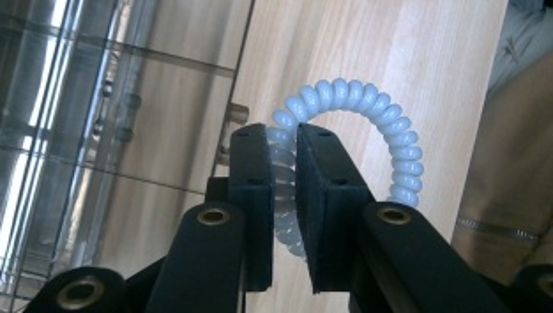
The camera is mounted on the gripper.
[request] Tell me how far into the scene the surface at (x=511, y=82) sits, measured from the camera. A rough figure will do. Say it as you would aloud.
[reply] Fourteen inches.
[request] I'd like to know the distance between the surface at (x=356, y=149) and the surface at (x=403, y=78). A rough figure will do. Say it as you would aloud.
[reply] Three inches.
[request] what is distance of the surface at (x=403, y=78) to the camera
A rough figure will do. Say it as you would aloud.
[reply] Twelve inches.
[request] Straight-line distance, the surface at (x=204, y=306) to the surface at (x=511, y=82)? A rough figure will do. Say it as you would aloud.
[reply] Fifteen inches.
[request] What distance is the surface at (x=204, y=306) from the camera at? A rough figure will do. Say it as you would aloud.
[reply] Two inches.
